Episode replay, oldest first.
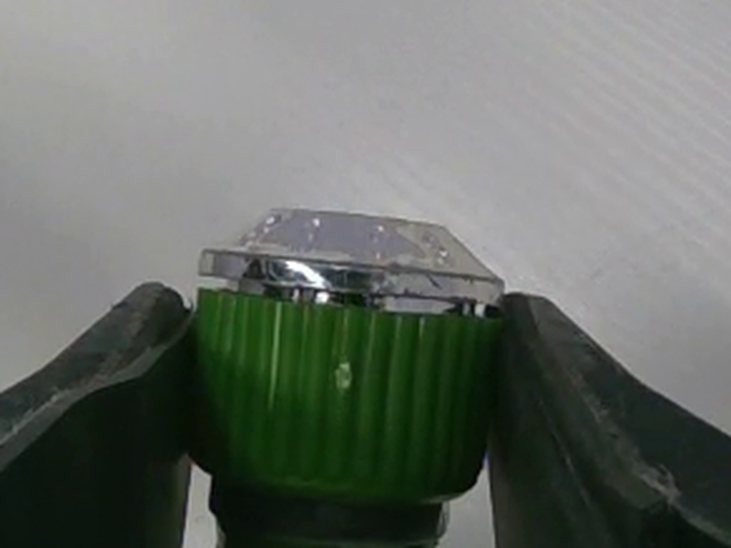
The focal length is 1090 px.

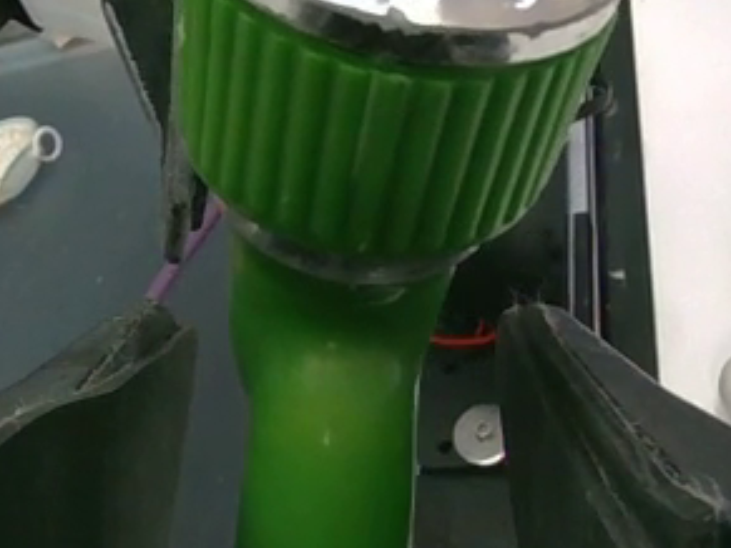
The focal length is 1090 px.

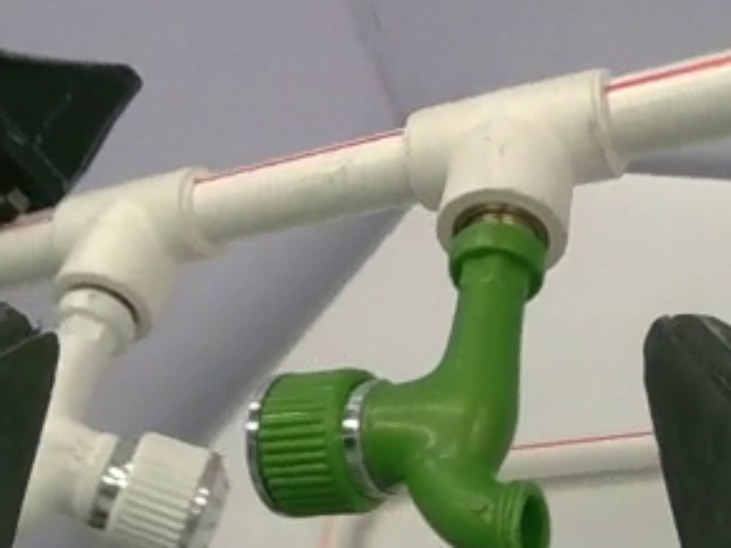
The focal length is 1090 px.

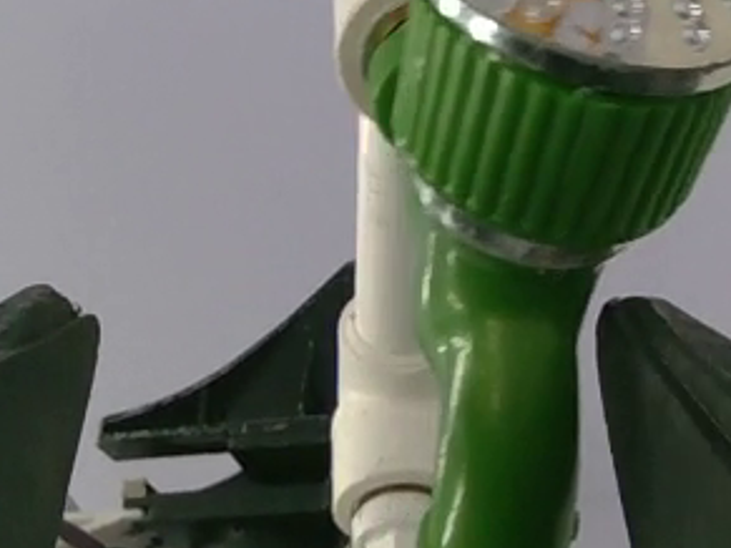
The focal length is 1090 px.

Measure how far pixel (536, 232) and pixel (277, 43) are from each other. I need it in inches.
30.7 inches
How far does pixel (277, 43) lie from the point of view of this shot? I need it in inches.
34.4 inches
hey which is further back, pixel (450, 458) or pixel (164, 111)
pixel (164, 111)
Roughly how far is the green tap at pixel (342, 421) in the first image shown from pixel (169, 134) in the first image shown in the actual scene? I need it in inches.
7.6 inches
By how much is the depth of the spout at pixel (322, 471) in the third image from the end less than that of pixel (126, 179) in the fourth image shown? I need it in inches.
28.5 inches
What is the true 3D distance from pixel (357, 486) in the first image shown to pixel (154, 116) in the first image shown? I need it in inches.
7.9 inches
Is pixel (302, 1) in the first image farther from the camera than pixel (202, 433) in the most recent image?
no
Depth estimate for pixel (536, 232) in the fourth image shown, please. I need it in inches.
4.8 inches
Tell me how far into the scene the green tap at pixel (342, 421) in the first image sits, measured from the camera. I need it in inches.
4.7 inches
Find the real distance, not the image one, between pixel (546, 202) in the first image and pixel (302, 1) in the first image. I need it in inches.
3.6 inches
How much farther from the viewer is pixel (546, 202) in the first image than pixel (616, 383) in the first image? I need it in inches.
6.1 inches
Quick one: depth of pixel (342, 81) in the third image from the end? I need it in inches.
3.3 inches
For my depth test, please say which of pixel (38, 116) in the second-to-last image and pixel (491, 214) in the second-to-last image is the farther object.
pixel (38, 116) in the second-to-last image
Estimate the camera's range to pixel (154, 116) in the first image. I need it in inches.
11.8 inches
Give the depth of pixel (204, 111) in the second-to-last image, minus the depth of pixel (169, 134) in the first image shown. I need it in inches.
24.9 inches
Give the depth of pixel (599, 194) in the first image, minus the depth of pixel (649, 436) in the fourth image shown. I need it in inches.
5.4 inches
